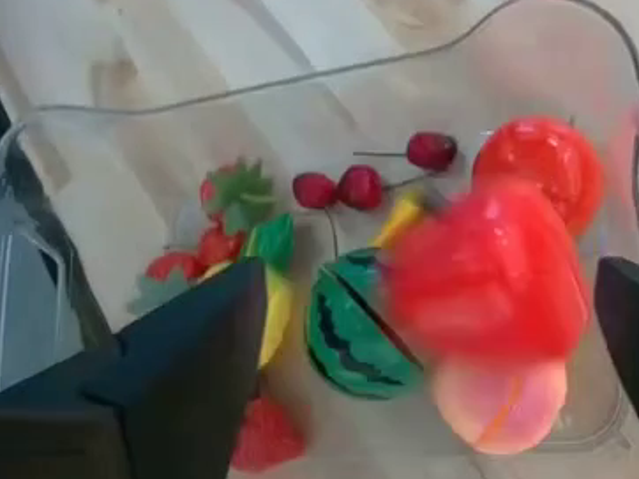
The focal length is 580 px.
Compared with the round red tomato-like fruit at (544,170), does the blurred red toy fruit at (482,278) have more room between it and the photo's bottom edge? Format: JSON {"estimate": "no"}
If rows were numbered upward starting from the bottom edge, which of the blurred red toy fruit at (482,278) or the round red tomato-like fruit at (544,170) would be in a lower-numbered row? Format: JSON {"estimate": "the blurred red toy fruit"}
